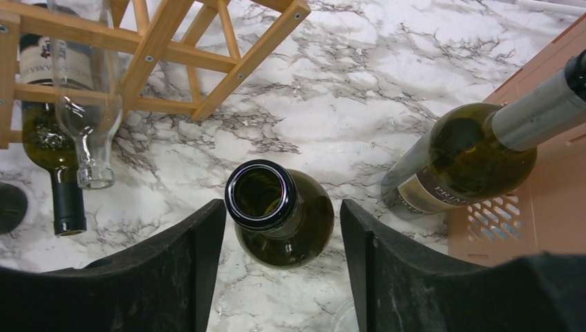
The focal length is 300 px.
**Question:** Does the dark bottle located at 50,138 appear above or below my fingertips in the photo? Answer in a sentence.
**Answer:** The dark bottle located at 50,138 appears above the fingertips in the photo.

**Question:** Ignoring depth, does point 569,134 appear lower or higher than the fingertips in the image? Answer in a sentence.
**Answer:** Point 569,134 is higher in the image.

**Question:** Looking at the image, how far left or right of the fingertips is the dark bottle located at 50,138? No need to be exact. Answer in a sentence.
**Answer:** For the fingers to line up with the dark bottle located at 50,138, the hand should shift 27 cm to the left.

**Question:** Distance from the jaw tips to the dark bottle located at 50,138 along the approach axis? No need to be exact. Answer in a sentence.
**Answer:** The along-axis distance from the fingertips to the dark bottle located at 50,138 works out to 16 cm.

